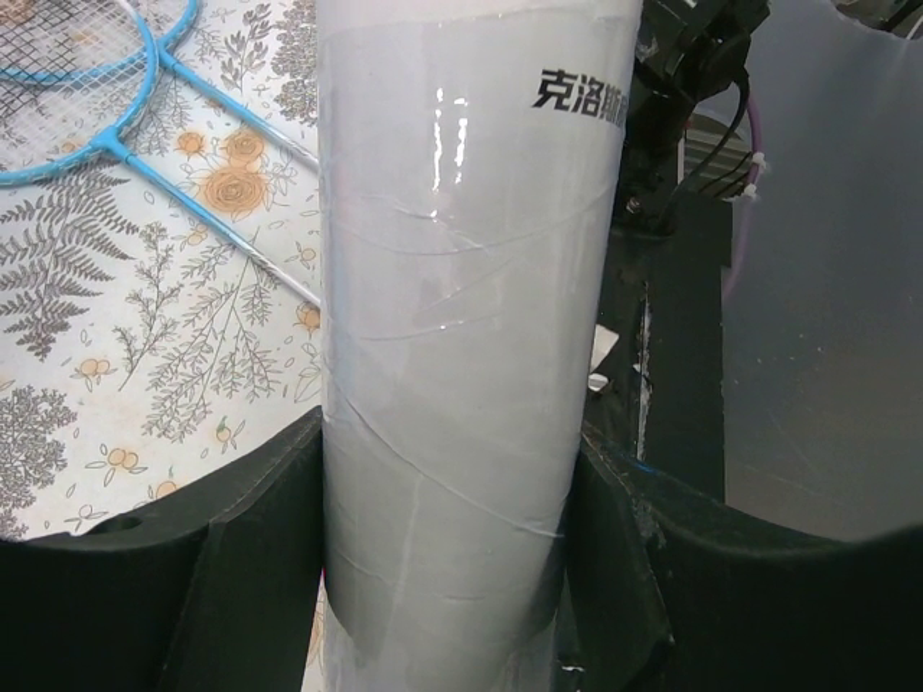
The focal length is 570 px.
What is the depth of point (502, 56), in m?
0.08
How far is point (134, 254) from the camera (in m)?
0.37
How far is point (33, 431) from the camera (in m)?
0.32
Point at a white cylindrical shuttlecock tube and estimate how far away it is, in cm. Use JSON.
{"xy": [472, 114], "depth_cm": 8.2}
